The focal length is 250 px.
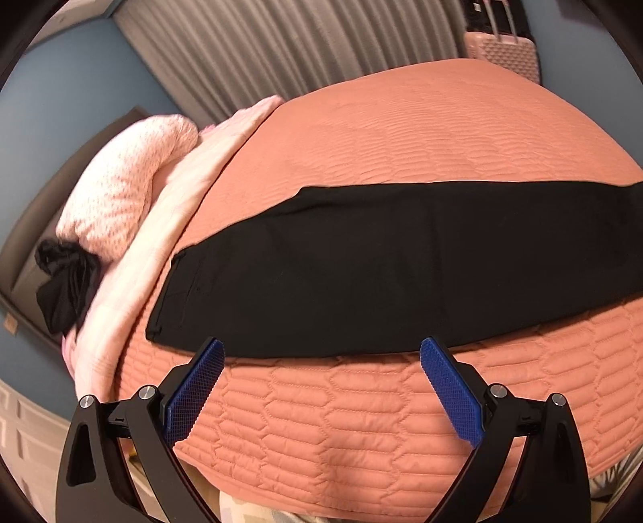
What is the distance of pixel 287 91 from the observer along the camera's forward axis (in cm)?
141.7

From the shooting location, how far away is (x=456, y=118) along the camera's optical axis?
1.296 ft

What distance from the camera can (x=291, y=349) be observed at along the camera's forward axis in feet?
0.772

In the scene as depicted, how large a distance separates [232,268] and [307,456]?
261mm

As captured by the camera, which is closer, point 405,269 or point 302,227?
point 405,269

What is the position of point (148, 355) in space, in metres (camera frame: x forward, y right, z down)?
(0.331, -0.296, 0.146)

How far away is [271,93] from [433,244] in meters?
1.779

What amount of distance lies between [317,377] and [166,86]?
2265 millimetres

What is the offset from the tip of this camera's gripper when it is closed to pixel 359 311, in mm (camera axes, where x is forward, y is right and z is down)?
(101, 35, 5)

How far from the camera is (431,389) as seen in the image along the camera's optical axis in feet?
0.562

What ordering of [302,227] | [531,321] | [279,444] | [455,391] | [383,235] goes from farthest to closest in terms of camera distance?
[302,227], [383,235], [279,444], [531,321], [455,391]

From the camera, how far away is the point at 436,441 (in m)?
0.143

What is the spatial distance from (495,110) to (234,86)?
174.4 cm

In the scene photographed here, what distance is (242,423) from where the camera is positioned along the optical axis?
0.212 metres

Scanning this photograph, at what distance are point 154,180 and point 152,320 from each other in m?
0.691

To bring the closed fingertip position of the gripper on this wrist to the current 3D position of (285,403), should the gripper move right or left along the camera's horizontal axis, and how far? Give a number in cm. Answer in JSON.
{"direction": "left", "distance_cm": 3.5}

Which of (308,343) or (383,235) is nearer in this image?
(308,343)

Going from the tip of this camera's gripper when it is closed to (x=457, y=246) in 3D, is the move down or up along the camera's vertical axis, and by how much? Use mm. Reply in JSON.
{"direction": "up", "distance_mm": 59}

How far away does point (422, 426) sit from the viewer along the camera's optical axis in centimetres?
15.5

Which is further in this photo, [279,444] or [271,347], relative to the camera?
[271,347]

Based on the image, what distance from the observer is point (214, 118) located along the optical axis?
1.616 m

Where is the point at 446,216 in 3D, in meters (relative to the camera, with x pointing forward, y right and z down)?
(0.255, 0.140, -0.060)

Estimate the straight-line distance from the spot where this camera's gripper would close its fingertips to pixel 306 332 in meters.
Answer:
0.114

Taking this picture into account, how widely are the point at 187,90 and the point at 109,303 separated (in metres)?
1.861

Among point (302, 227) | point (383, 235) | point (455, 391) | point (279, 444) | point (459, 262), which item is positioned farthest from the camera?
point (302, 227)

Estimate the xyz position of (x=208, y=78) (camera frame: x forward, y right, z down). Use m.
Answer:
(1.292, -0.838, -1.406)

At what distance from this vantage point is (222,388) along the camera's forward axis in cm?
24.5
